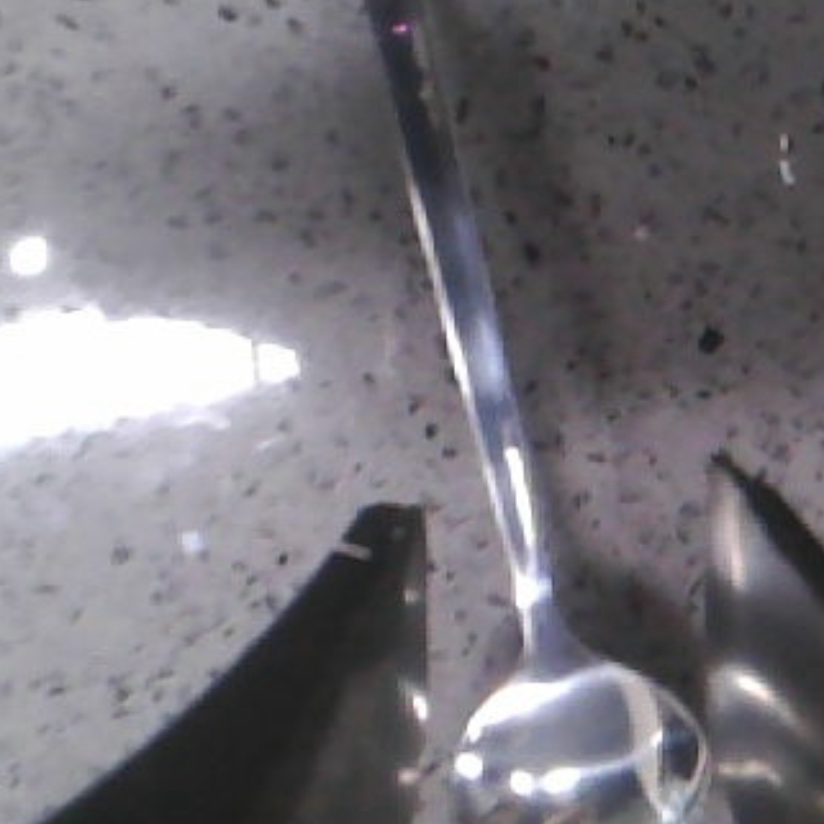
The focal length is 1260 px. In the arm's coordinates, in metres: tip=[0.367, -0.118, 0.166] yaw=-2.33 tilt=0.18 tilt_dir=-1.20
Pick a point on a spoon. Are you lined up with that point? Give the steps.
Spoon: at (578, 766)
Where the gripper would land: (546, 403)
Gap right in the image: about 0.004 m
Gap up in the image: about -0.055 m
Image right, in the arm's axes = (cos(yaw), sin(yaw)) = (cos(-2.33), sin(-2.33)) = (-0.688, -0.725)
Image up, in the arm's axes = (-sin(yaw), cos(yaw)) = (0.725, -0.688)
Move = gap right * image right + gap up * image up = 0.004 * (-0.688, -0.725) + (-0.055) * (0.725, -0.688) = (-0.043, 0.035) m
Target = tip + move = (0.367, -0.118) + (-0.043, 0.035) = (0.324, -0.083) m
Distance to move = sqrt((-0.043)^2 + 0.035^2) = 0.055 m
Lined up (within 0.02 m)? 0.055 >= 0.02, so no
